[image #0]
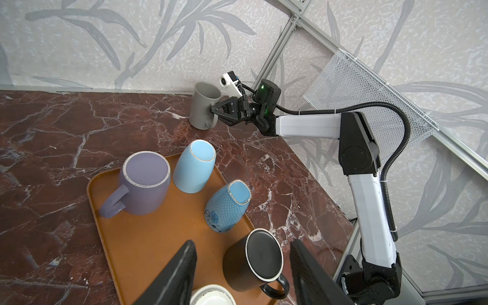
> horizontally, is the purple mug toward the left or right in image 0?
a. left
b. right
a. left
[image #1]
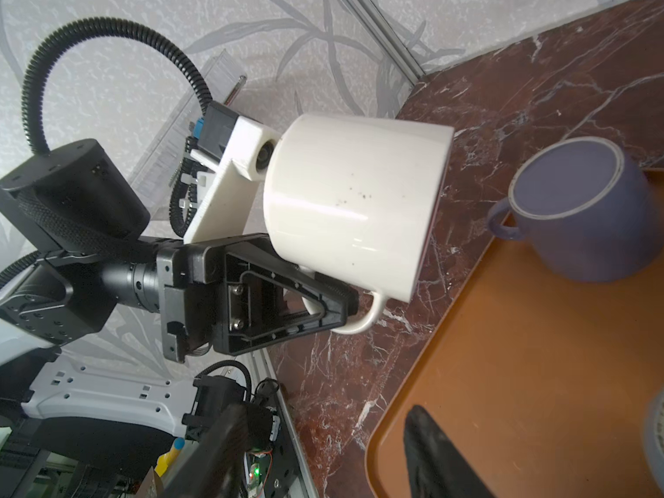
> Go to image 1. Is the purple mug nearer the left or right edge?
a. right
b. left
a. right
